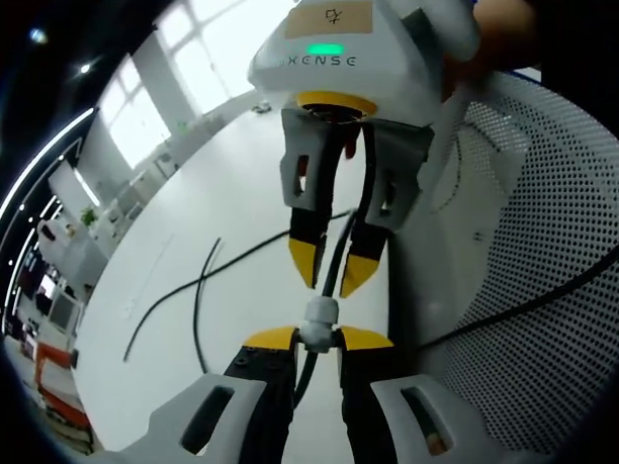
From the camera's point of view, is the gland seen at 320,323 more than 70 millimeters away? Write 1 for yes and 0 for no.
1
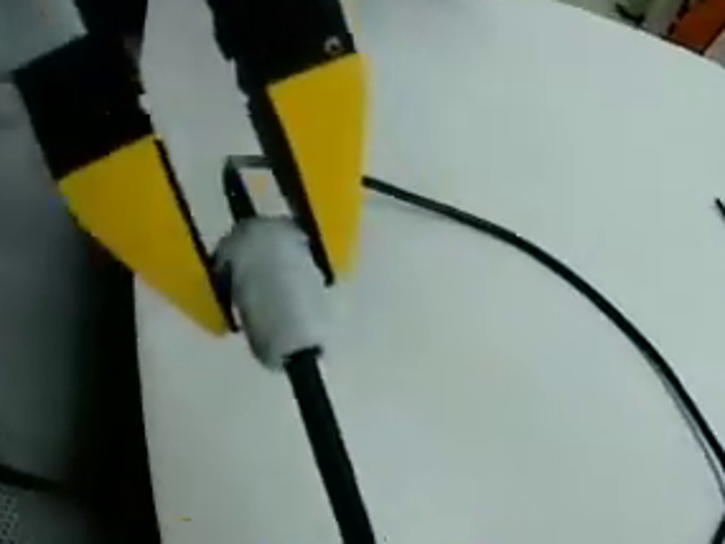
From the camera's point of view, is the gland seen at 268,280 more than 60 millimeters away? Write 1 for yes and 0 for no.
1
